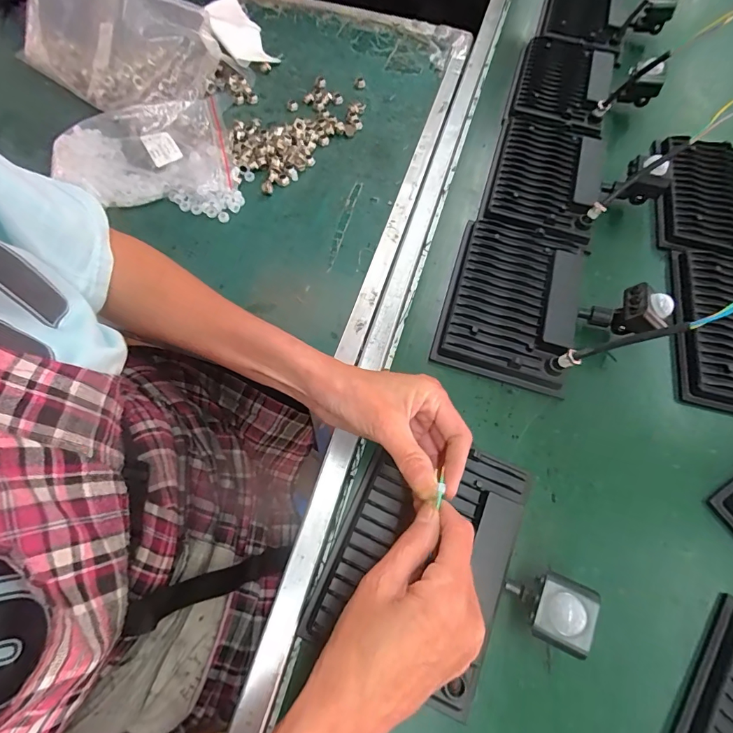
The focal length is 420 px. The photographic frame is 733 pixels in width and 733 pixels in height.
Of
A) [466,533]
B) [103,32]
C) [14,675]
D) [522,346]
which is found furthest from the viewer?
[103,32]

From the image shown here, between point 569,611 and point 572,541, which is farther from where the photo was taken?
point 572,541

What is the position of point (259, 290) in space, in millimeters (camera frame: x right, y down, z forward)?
(-107, -76, 425)

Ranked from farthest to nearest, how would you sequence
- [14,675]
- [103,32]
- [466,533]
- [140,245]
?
[103,32]
[140,245]
[466,533]
[14,675]

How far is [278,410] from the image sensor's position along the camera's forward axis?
53.0 cm

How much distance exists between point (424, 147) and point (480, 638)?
0.513m

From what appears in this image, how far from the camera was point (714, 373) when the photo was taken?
1.291 ft

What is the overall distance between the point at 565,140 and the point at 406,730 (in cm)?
61.9

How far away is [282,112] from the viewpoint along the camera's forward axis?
537mm

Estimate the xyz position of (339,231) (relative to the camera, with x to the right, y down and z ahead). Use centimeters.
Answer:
(-2.9, -14.7, 46.0)

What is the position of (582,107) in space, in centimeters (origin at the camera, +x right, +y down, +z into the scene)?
(27.7, -33.2, 54.1)

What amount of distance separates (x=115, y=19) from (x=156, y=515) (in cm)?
56.3

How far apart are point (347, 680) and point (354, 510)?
13.3cm

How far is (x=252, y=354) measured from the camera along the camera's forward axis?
0.315 meters

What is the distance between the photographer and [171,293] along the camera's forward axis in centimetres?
32.2

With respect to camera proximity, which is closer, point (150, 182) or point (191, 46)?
point (150, 182)

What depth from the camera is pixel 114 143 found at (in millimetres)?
468

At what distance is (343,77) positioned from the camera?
0.571 metres

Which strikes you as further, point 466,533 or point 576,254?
point 576,254

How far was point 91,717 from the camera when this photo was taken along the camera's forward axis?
31.3 centimetres

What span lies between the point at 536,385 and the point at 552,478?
0.084 m

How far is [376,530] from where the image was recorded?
0.323 metres

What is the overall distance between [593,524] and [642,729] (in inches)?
5.23
